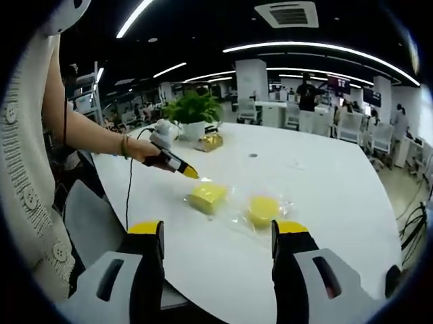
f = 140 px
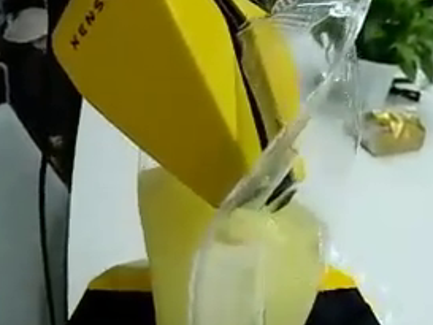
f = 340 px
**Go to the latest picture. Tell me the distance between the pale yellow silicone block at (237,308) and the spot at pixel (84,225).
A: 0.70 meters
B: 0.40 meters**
B

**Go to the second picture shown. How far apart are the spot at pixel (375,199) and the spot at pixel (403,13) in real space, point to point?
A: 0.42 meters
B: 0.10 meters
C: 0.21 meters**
A

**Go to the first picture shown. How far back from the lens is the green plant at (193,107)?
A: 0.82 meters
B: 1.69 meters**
A

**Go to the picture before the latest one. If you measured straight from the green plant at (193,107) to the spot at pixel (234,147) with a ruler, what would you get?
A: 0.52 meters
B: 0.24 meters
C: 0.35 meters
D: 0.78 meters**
C

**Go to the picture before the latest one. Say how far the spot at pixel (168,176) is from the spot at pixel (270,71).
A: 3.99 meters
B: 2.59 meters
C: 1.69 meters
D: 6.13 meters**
D

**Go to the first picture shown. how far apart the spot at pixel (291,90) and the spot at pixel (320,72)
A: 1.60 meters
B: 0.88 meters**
A

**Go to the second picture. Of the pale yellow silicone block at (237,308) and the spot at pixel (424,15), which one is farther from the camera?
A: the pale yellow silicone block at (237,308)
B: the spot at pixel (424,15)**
B

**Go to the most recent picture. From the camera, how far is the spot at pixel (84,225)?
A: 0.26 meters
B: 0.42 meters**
B

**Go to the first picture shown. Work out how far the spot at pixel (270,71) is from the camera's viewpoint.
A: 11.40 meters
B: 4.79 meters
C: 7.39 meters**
B

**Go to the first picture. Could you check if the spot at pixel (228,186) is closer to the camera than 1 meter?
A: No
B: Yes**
B

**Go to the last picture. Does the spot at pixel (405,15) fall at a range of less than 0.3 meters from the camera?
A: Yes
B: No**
B

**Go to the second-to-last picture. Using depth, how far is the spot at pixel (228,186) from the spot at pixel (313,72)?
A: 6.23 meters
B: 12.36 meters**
A

